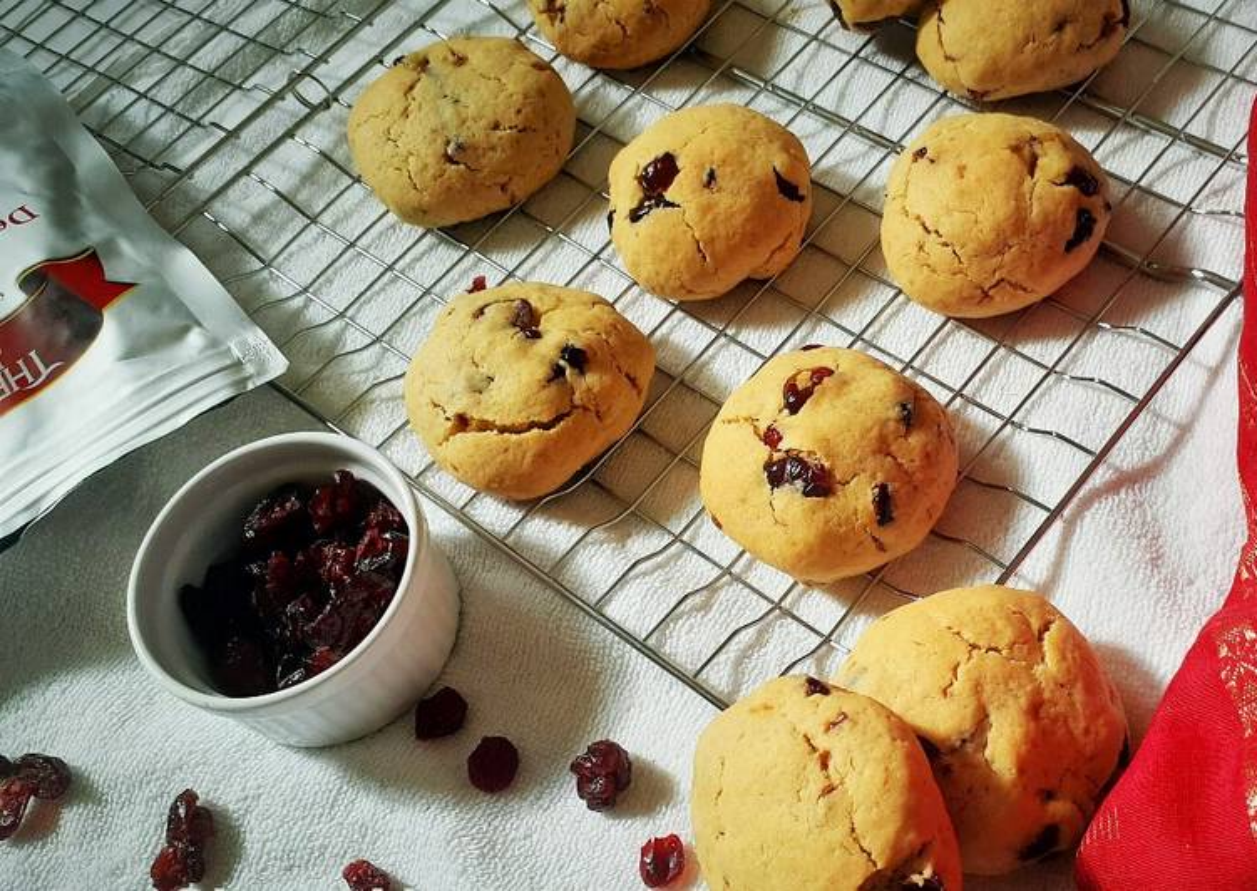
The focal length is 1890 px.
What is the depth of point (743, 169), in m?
0.481
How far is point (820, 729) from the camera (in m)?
0.379
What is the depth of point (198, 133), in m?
0.577
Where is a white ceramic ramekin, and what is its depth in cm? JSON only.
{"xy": [215, 540], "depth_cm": 45.2}
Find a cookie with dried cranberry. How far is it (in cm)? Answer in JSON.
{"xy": [998, 715], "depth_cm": 38.8}
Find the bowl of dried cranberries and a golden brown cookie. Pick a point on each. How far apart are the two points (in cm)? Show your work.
Bowl of dried cranberries: pixel (295, 590), depth ≈ 43.8 cm
Golden brown cookie: pixel (526, 386), depth ≈ 45.8 cm
Difference in the image plane ≈ 7.1 cm
Depth difference = 45.8 - 43.8 = 2.0 cm
Straight-line distance = √(difference in the image plane² + depth difference²) = √(7.1² + 2.0²) = 7.4 cm
